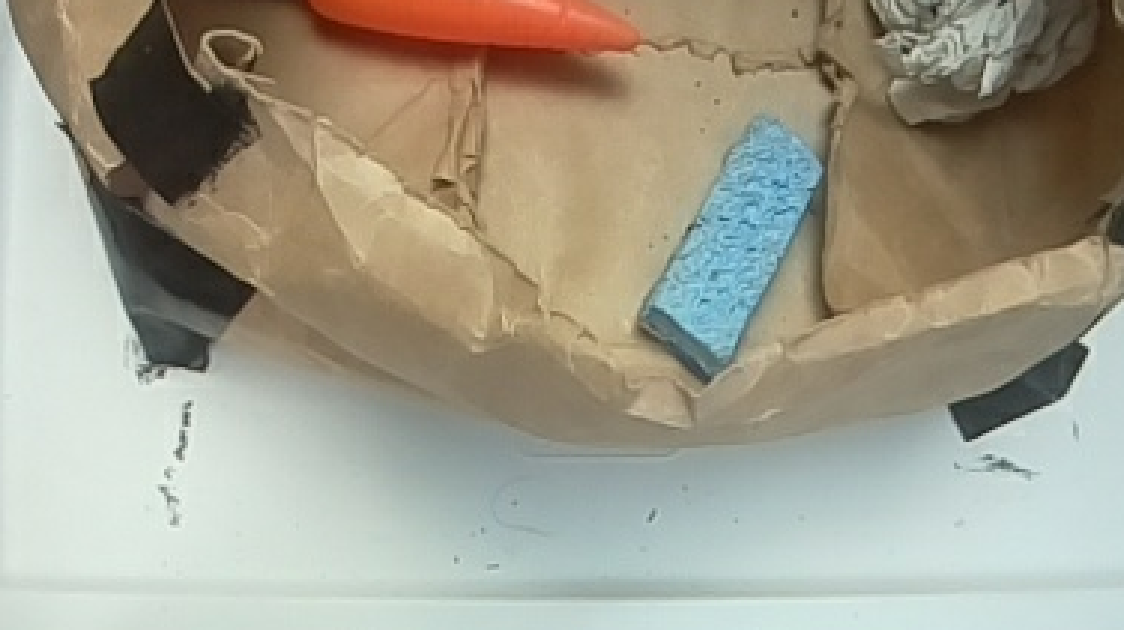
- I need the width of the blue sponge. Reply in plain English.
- I'd estimate 0.026 m.
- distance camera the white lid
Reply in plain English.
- Maybe 0.278 m.
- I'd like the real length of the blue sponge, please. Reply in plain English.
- About 0.067 m, I think.
